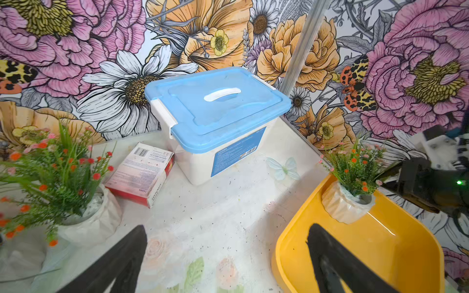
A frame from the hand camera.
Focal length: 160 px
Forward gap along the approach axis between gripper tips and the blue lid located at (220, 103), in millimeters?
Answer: About 330 millimeters
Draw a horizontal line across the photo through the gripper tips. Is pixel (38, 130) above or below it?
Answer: Above
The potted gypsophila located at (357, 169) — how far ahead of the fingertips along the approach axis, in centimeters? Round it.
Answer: About 25 centimeters
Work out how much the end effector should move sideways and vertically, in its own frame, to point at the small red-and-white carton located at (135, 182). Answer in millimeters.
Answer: 211 millimeters to the left; 157 millimeters down
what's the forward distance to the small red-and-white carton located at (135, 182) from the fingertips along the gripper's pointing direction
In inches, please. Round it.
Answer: About 9 inches
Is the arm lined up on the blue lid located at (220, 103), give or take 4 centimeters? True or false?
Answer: True
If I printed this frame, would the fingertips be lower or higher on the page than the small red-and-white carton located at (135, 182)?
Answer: Lower
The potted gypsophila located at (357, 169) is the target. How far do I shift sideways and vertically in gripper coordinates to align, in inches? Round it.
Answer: 12 inches to the right; 5 inches down
